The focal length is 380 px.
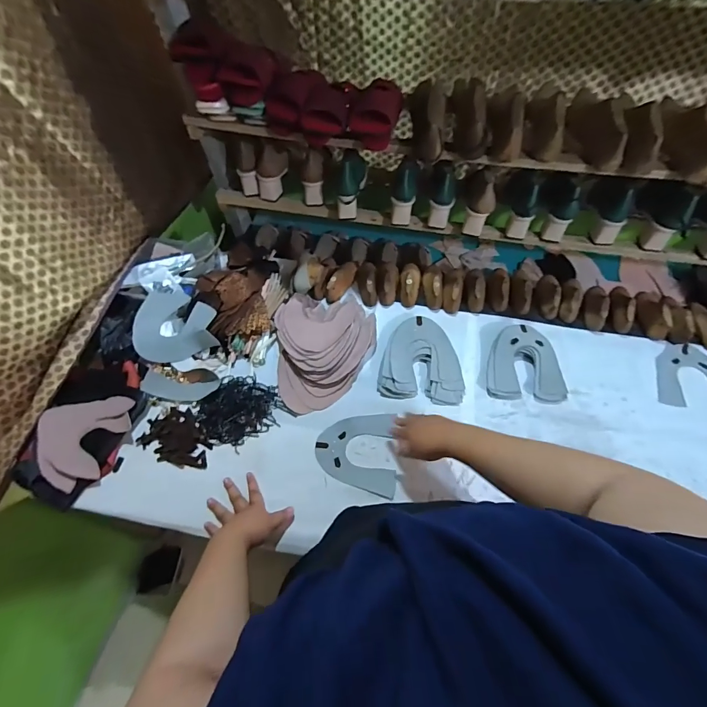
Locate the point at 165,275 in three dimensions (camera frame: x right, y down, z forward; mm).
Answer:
(-464, -192, 928)

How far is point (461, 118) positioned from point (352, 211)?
30.7 cm

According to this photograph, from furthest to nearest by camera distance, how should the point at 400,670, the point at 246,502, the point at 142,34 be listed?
the point at 142,34 → the point at 246,502 → the point at 400,670

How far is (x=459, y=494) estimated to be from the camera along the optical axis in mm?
698

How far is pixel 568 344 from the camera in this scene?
853 mm

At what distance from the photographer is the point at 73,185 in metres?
0.771

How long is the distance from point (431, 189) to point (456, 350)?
15.31 inches

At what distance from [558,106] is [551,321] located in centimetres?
44.3

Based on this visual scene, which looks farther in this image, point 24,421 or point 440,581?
point 24,421

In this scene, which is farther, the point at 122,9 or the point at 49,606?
the point at 49,606

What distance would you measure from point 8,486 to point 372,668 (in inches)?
32.81

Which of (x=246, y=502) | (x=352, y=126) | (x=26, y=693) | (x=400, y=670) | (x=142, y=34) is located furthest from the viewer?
(x=26, y=693)

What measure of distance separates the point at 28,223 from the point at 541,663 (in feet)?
3.081

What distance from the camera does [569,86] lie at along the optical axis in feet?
3.034

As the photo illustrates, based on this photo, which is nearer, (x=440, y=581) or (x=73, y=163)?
(x=440, y=581)

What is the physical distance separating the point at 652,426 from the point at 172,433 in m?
0.976

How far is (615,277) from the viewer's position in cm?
118.6

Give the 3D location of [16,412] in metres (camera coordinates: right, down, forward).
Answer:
(-0.700, 0.123, 0.782)

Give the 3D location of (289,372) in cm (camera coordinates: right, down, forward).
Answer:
(-14.4, 4.2, 84.4)

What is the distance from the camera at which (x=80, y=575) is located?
114.2 cm

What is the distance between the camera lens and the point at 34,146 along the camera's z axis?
0.683 m

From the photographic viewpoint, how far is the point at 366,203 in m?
1.373

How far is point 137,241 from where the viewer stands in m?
0.950
